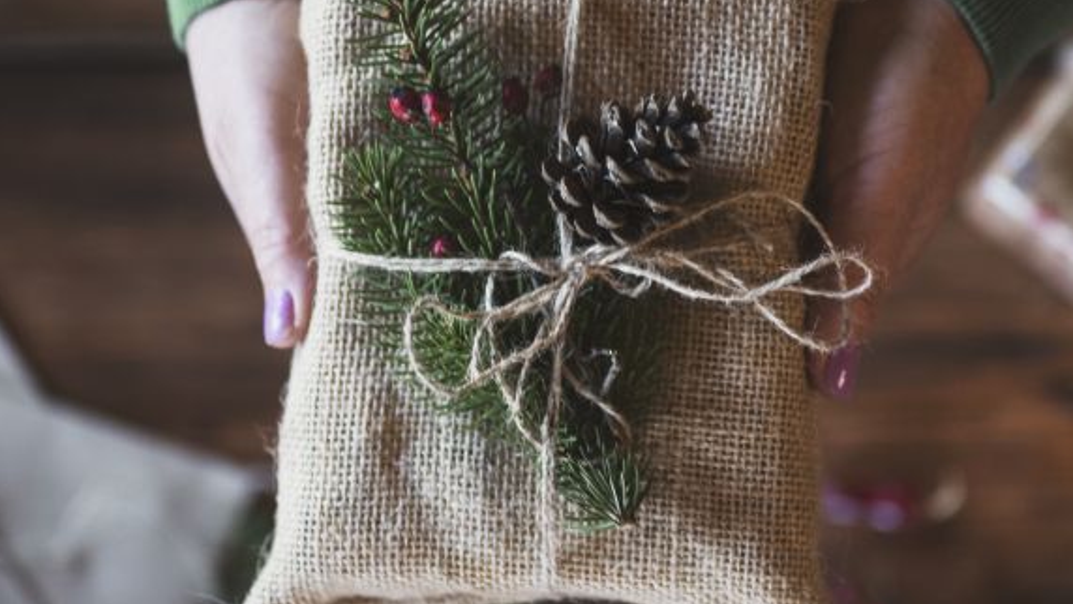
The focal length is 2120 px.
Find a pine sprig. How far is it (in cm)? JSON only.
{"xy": [469, 212], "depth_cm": 66.7}
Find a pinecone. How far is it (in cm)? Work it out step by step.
Position in the image: (625, 167)
Opposite edges: (565, 218), (702, 105)
Span in pixels = √((702 - 565)² + (218 - 105)²) = 178 px
Physical span ≈ 5.5 cm
Distance from the camera = focal length × physical span / span in pixels = 2120 × 5.5 / 178 = 65.5 cm
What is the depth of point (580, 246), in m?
0.658
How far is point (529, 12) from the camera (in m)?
0.687
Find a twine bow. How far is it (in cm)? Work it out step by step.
Position in the image: (601, 271)
Opposite edges: (436, 392), (773, 192)
Span in pixels = √((773 - 436)² + (392 - 192)²) = 392 px
Physical span ≈ 12.3 cm
Distance from the camera = focal length × physical span / span in pixels = 2120 × 12.3 / 392 = 66.5 cm
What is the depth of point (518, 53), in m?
0.687
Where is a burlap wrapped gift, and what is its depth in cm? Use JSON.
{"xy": [644, 23], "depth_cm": 69.0}
